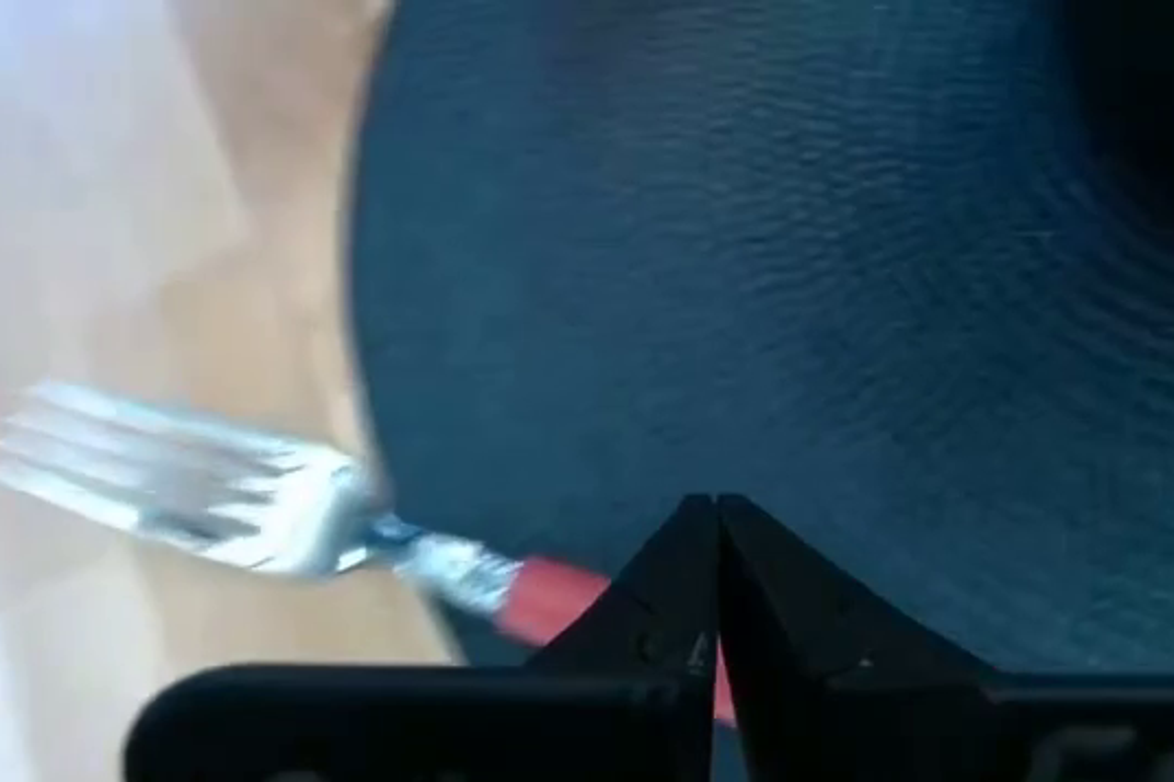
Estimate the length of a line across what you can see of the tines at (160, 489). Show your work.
Actual span ≈ 2.8 cm
Opposite edges: (148, 538), (181, 411)
Span in the image = √((181 − 148)² + (538 − 411)²) = 131 px
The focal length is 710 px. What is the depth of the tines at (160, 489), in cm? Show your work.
Depth = focal length × actual span / span in the image = 710 × 2.8 / 131 = 15.2 cm
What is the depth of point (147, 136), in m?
0.18
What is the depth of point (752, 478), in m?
0.14
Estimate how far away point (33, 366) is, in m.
0.17
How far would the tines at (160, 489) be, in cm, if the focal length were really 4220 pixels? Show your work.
Depth = focal length × actual span / span in the image = 4220 × 2.8 / 131 = 90.2 cm
